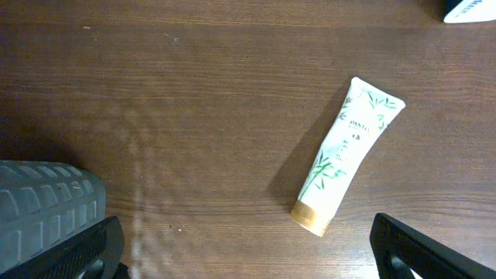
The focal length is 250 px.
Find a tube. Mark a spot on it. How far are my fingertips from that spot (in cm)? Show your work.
Where the fingertips would meet: pixel (246, 229), depth ≈ 9.5 cm
Tube: pixel (370, 108), depth ≈ 33.4 cm
Forward = object depth - fingertip depth = 33.4 - 9.5 = 23.9 cm
Right of the fingertips ≈ 16.3 cm
Down from the fingertips ≈ -7.7 cm
Total distance = √(forward² + right² + down²) = √(23.9² + 16.3² + (-7.7)²) = 29.9 cm
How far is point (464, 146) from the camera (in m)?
0.357
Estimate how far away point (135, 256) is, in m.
0.349
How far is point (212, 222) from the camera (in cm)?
35.1
